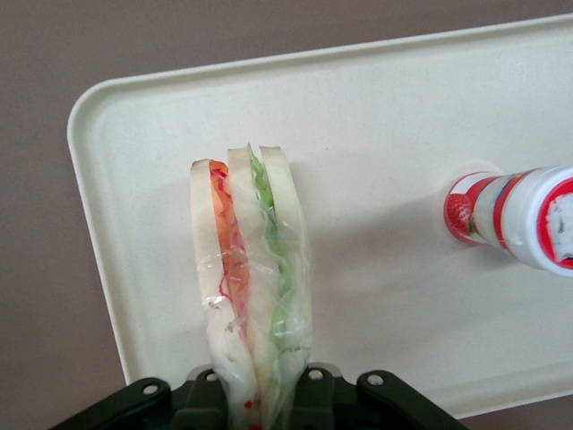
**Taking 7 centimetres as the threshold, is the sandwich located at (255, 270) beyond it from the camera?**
Yes.

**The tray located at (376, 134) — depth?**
Around 23.0 centimetres.

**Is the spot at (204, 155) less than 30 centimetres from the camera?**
Yes.

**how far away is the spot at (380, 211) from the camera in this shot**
Around 23.6 centimetres.

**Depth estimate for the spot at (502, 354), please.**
Around 25.7 centimetres.

